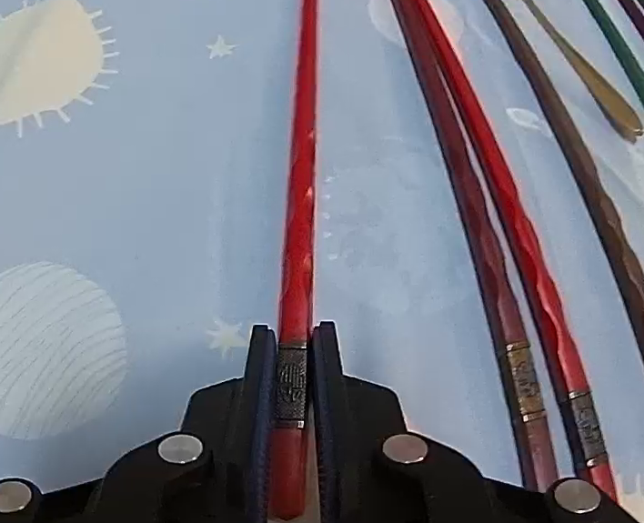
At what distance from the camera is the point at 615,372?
136mm

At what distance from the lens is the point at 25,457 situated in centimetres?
11.5

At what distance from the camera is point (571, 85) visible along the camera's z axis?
6.97 inches

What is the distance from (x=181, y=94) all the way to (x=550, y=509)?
0.146 meters

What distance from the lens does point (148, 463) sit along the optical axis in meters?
0.076

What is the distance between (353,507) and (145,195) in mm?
103

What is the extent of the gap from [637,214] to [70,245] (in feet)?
0.551

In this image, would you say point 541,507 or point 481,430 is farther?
point 481,430

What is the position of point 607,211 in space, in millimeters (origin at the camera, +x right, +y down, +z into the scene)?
(87, -13, 155)

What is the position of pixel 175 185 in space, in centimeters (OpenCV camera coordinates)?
(-4.0, -2.0, 14.8)

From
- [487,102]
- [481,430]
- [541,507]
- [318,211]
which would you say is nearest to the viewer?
[541,507]

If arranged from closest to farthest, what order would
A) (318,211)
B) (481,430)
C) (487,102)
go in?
(481,430) < (318,211) < (487,102)

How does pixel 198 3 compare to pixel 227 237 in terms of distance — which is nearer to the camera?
pixel 227 237

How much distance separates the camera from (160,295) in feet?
0.445

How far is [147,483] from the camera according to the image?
0.237 feet

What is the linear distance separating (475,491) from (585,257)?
0.327 ft

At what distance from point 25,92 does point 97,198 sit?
2.02 inches

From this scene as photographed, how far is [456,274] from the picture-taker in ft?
0.475

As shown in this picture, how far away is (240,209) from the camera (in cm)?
14.7

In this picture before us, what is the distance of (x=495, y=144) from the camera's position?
16.0 centimetres

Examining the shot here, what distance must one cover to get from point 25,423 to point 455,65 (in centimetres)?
16.4

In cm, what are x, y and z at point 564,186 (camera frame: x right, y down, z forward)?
(7.4, -2.1, 16.0)
